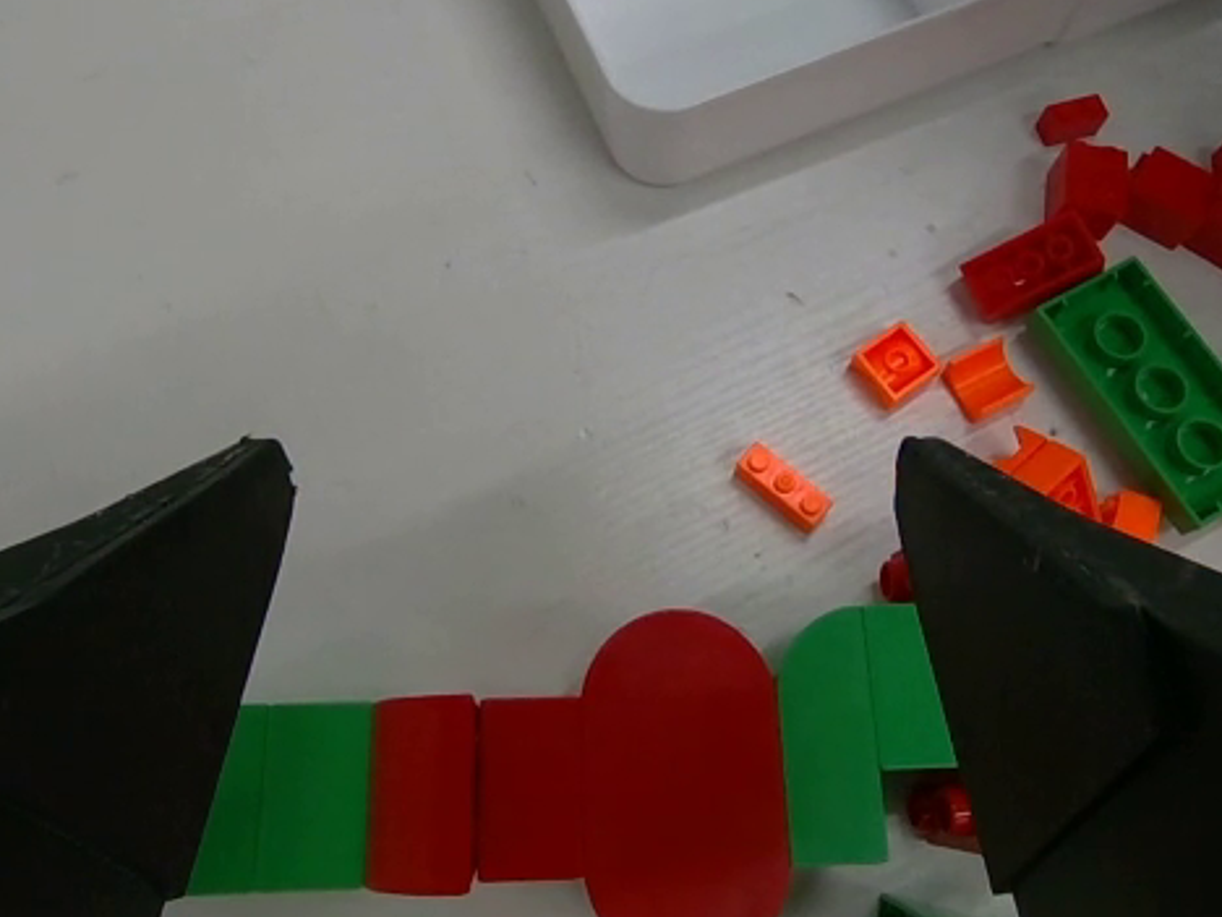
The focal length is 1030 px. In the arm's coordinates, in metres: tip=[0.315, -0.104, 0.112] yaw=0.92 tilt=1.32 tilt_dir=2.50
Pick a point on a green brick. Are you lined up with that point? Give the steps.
Green brick: pixel (1199, 440)
Spot straight below the gripper: (615, 599)
Offset right in the image ≈ 0.143 m
Offset up in the image ≈ 0.035 m
Image right, in the arm's axes = (cos(yaw), sin(yaw)) = (cos(0.92), sin(0.92)) = (0.606, 0.796)
Image up, in the arm's axes = (-sin(yaw), cos(yaw)) = (-0.796, 0.606)
Move = offset right · image right + offset up · image up = 0.143 · (0.606, 0.796) + 0.035 · (-0.796, 0.606) = (0.059, 0.135) m
New position = tip + move = (0.315, -0.104) + (0.059, 0.135) = (0.374, 0.031) m
Distance to move = √(0.059² + 0.135²) = 0.147 m
Lined up (within 0.02 m)? 0.147 ≥ 0.02, so no
